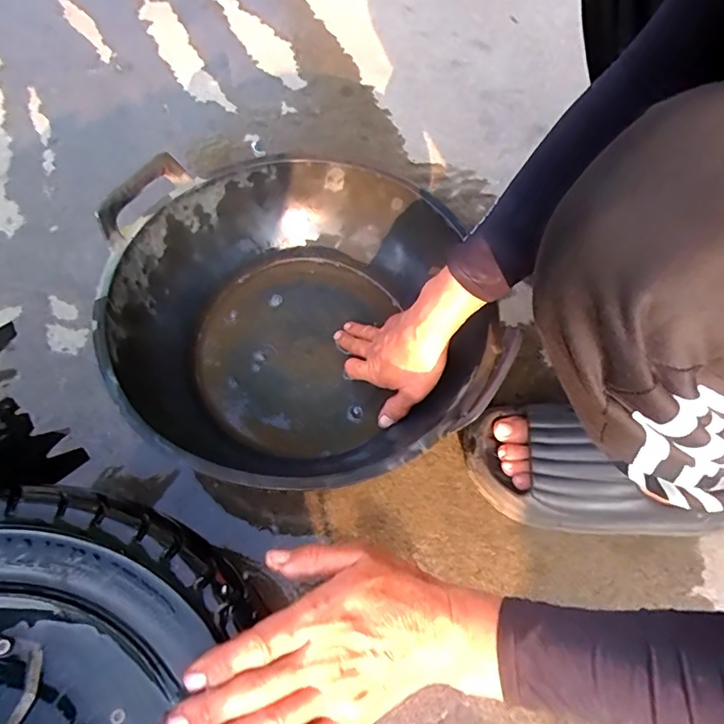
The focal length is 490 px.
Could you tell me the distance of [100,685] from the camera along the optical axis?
294mm

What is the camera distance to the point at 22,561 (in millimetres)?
298

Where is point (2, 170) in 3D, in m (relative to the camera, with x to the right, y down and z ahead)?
(-0.497, -0.265, 0.678)

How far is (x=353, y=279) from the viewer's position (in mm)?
627

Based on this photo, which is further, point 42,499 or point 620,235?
point 42,499

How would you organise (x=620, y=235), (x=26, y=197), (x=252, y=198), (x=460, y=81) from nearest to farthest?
(x=620, y=235) < (x=252, y=198) < (x=26, y=197) < (x=460, y=81)

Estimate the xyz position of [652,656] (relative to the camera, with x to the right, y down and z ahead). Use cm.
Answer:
(15.7, 16.0, 26.7)

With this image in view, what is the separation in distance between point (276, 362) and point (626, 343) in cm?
44.0

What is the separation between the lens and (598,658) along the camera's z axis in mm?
275

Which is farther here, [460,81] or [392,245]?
[460,81]

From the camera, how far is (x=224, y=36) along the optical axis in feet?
2.913

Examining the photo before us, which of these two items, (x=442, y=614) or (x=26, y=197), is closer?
(x=442, y=614)

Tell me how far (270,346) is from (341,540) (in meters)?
0.236

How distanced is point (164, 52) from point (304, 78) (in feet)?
0.789

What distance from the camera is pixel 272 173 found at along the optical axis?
566 mm

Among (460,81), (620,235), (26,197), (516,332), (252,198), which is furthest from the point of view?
(460,81)

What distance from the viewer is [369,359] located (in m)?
0.524

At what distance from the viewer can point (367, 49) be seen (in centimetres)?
87.7

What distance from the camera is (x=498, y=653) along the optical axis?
11.58 inches

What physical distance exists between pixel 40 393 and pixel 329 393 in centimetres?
31.7

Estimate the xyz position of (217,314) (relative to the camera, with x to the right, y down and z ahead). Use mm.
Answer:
(-173, -56, 588)

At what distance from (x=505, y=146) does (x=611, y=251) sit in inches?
27.50

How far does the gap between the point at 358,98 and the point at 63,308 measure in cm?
56.3
